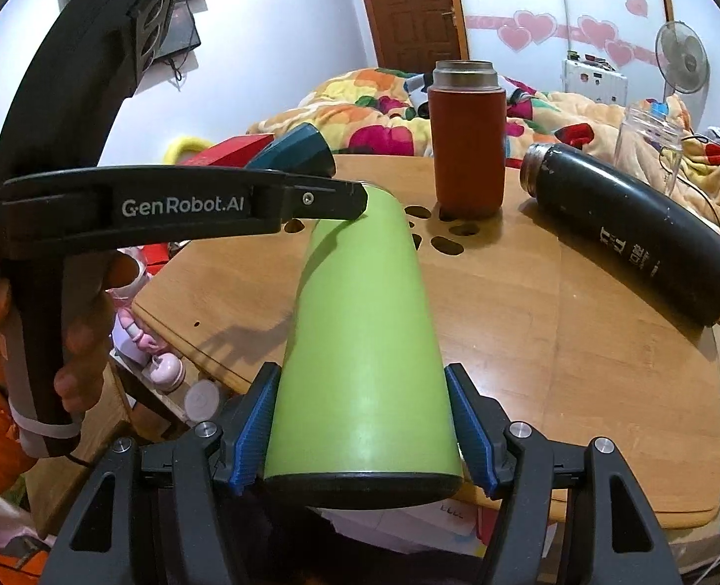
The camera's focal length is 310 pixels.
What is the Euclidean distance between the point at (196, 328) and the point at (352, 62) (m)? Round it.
Around 2.75 m

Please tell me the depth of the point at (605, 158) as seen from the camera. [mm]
Around 395 mm

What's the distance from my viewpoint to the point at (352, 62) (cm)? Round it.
Around 209 cm

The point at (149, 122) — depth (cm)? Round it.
Around 93 cm

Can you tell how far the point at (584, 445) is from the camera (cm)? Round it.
Around 11 cm

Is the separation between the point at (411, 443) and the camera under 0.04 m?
No

